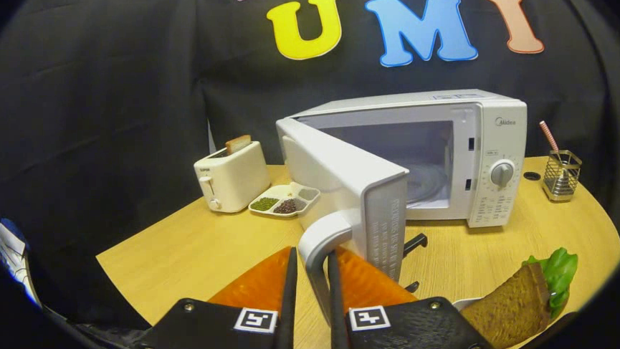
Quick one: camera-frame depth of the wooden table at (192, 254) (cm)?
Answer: 42.7 cm
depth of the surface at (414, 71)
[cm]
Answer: 62.0 cm
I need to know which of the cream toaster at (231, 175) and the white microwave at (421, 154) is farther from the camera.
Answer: the cream toaster
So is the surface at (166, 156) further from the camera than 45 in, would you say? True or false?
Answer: false
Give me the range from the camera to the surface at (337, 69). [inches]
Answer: 29.1 in
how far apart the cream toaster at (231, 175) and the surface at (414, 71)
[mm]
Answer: 652 mm
